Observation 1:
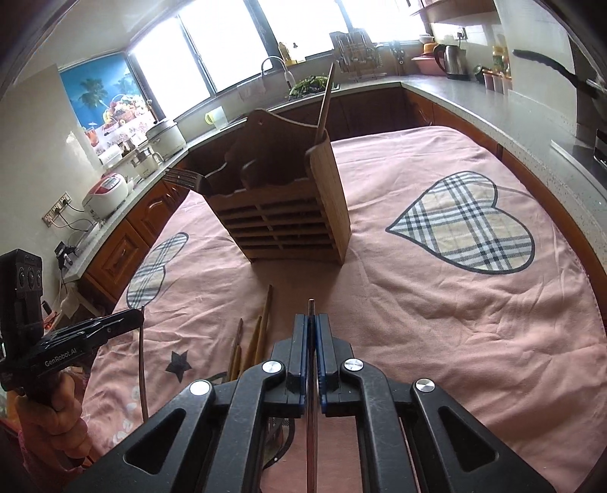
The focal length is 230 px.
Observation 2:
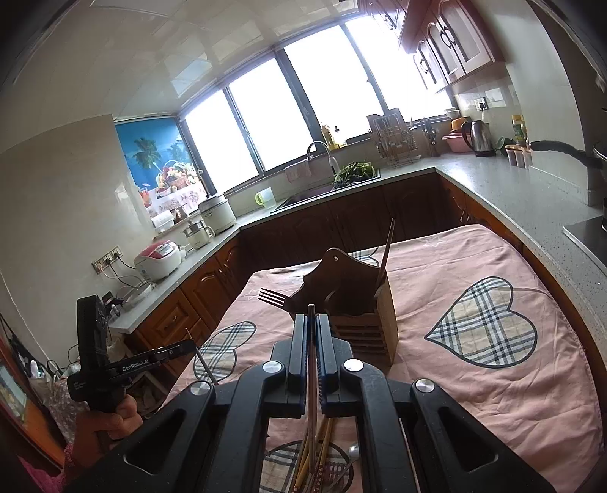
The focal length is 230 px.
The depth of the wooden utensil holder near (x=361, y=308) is 331 mm.
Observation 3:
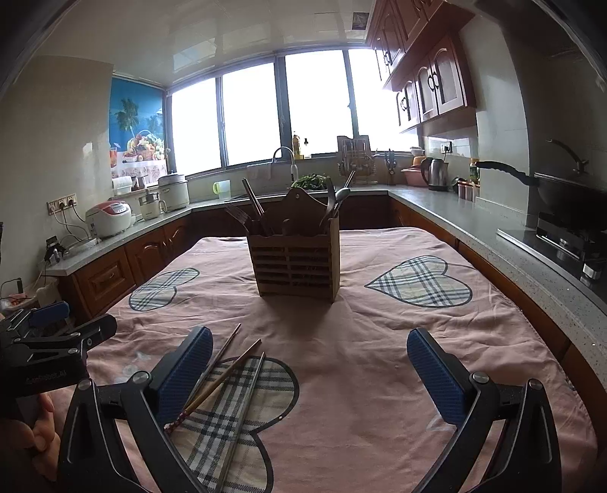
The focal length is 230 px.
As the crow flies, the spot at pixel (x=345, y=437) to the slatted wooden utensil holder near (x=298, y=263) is 270 mm.
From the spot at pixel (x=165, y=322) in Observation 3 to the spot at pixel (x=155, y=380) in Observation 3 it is 348 mm.
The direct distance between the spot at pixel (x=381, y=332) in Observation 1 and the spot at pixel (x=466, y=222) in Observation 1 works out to 181 mm.
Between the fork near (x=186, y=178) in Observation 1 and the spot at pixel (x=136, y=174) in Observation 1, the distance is 1627 mm.
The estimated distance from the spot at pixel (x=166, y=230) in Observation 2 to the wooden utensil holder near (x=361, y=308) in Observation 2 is 1866 mm.
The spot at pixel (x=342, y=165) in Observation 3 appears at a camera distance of 1724 mm.
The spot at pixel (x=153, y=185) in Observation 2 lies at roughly 1746 mm from the camera.
